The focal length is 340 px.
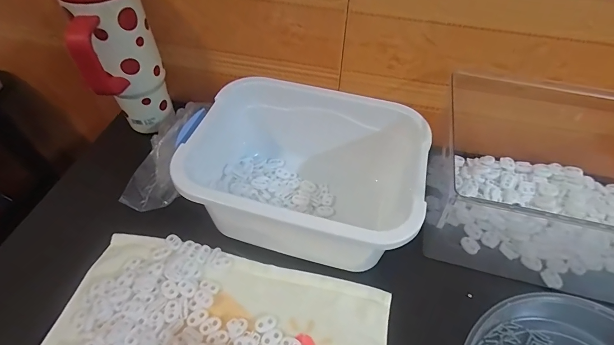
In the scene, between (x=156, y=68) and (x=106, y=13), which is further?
(x=156, y=68)

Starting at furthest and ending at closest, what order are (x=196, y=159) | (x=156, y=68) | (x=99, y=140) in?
(x=99, y=140) → (x=156, y=68) → (x=196, y=159)

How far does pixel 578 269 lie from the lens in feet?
1.303

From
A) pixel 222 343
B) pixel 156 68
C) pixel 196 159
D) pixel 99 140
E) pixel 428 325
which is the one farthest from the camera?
pixel 99 140

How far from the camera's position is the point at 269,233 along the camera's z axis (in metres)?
0.414

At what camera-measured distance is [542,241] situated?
41.4 cm

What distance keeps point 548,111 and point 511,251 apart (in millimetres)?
213

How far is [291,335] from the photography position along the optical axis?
34.4cm

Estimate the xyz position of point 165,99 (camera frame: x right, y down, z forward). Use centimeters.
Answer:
(-22.0, -11.3, 52.1)

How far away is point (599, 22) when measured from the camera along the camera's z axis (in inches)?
14.01

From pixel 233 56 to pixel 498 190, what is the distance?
0.429 m

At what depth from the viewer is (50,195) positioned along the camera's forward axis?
460 millimetres

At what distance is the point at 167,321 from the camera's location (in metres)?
0.343

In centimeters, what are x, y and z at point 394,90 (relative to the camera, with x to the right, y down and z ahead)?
(12.3, -11.5, 47.1)

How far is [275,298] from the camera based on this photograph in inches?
14.53

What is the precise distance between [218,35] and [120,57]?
136mm

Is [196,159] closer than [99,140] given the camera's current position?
Yes

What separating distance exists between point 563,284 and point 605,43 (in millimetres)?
272

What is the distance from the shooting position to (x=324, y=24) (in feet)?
1.386

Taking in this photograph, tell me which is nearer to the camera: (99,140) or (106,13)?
(106,13)

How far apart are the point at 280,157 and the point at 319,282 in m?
0.198

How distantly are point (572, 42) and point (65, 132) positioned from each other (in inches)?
41.03

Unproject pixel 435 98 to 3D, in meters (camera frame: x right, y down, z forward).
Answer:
(0.178, -0.103, 0.466)
